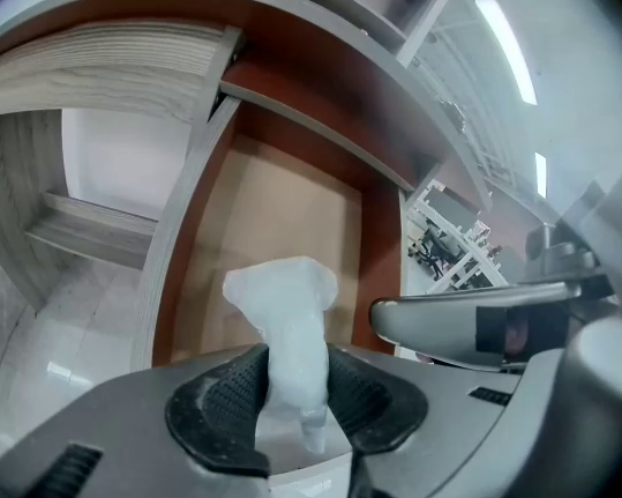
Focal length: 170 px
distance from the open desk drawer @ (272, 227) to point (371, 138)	11.9 cm
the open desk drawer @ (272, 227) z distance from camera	15.4 cm
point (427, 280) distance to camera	240.2 cm
